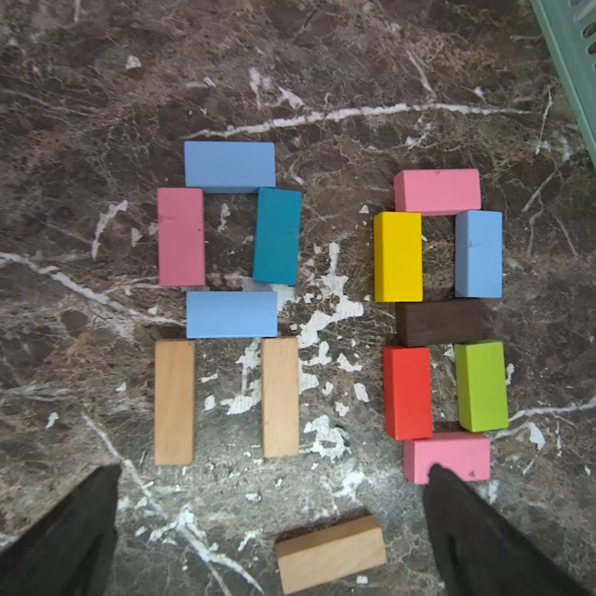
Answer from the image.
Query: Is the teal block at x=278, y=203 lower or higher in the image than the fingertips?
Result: Higher
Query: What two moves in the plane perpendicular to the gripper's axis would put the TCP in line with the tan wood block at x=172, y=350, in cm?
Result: Left: 6.5 centimetres; down: 3.8 centimetres
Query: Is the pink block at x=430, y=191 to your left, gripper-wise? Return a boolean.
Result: False
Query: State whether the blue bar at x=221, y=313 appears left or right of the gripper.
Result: Left
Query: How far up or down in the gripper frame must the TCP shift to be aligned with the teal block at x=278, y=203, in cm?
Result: Up: 3.9 centimetres
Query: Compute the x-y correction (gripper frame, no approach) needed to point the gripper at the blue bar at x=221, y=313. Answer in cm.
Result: Left: 3.4 centimetres; down: 2.1 centimetres
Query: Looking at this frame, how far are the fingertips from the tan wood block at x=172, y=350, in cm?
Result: Approx. 13.8 centimetres
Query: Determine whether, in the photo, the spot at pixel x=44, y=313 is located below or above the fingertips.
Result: Above
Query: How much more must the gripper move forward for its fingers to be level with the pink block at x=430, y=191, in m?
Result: Approx. 0.187 metres
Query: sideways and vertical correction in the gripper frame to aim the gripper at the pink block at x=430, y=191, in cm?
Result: Right: 11.5 centimetres; up: 4.3 centimetres
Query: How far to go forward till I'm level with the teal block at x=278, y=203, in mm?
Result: Approx. 168 millimetres
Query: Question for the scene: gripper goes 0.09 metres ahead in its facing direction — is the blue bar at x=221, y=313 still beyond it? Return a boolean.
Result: True
